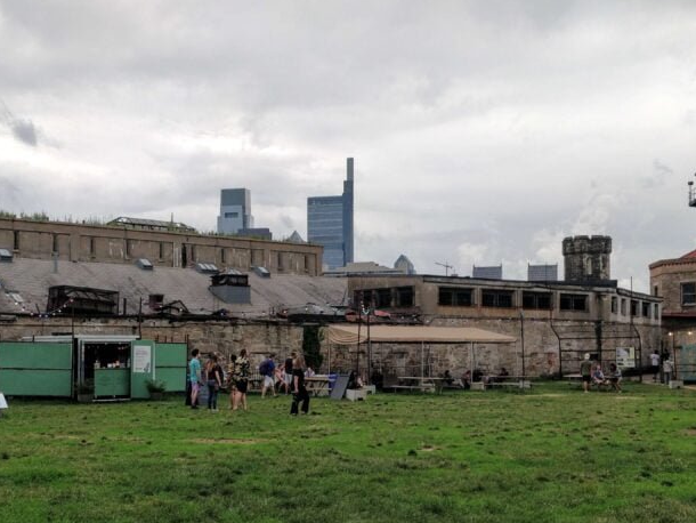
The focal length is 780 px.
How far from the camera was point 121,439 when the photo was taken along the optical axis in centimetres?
1422

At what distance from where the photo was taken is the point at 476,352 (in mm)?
44537

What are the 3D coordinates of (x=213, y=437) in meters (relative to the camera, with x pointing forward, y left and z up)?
(14.66, 2.58, -3.38)

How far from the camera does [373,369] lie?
129ft

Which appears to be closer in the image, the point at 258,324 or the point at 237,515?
the point at 237,515

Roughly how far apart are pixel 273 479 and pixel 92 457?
133 inches

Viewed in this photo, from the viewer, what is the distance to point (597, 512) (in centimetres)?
865

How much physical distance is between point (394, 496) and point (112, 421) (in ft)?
33.5

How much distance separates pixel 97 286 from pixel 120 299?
1997 millimetres

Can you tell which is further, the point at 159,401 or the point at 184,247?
the point at 184,247

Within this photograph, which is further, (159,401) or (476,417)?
(159,401)

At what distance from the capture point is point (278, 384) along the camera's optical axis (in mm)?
28711

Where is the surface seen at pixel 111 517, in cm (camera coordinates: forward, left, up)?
(807, 254, -274)

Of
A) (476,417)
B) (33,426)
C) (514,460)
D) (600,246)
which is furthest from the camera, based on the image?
(600,246)

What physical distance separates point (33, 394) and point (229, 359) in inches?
426

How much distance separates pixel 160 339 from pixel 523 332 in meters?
24.3

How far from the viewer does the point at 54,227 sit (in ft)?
170

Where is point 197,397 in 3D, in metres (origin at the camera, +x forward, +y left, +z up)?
(21.74, 4.26, -3.87)

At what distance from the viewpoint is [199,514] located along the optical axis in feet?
27.1

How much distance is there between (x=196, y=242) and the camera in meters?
57.7

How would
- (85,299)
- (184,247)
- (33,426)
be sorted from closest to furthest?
(33,426) < (85,299) < (184,247)

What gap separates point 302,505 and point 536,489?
10.2 ft

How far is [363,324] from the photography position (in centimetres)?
3803
